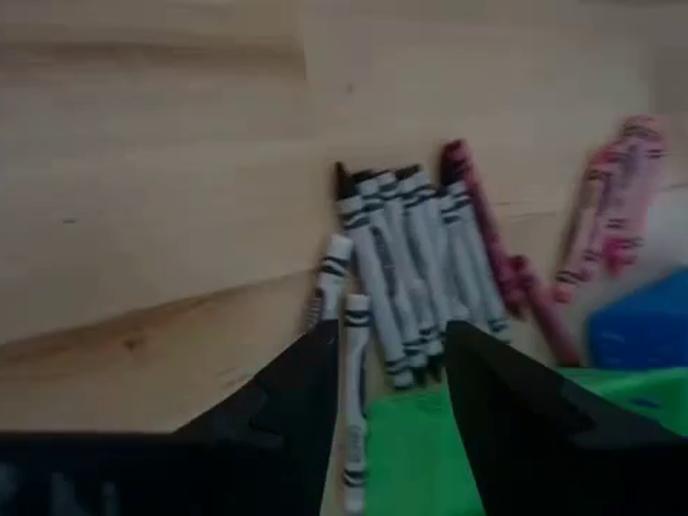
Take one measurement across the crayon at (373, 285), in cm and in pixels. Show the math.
True size ≈ 9.2 cm
Opposite edges: (338, 163), (403, 389)
Size in pixels = √((403 - 338)² + (389 - 163)²) = 235 px
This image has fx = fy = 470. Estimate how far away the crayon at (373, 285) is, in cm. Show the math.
Distance from the camera = focal length · true size / size in pixels = 470 · 9.2 / 235 = 18.4 cm
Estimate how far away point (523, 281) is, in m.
0.225
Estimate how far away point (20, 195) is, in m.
0.124
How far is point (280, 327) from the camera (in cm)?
16.3
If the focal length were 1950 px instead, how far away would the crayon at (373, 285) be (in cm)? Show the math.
Distance from the camera = focal length · true size / size in pixels = 1950 · 9.2 / 235 = 76.3 cm
